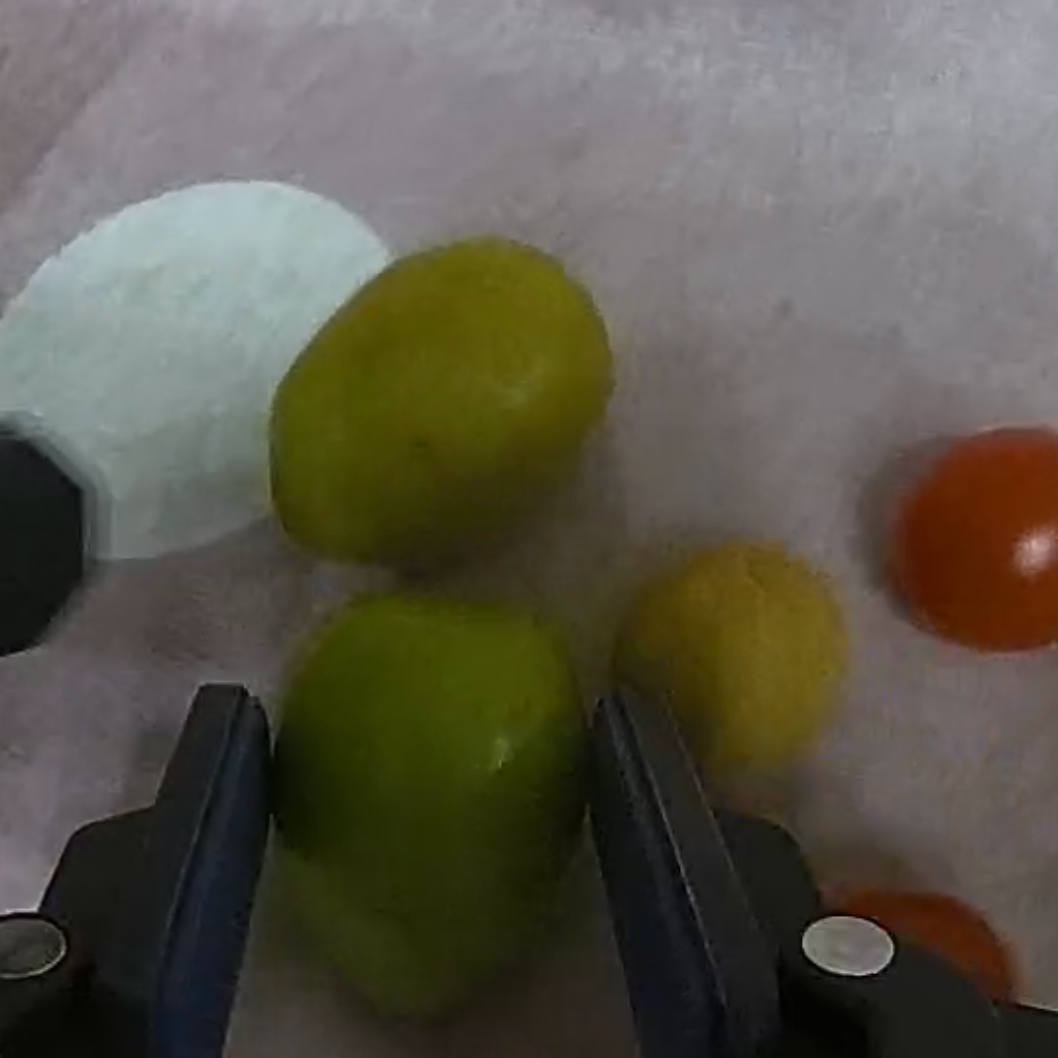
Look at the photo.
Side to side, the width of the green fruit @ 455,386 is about 3 cm.
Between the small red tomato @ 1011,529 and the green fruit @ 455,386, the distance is 7 cm.
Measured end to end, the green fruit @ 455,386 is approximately 5 cm.
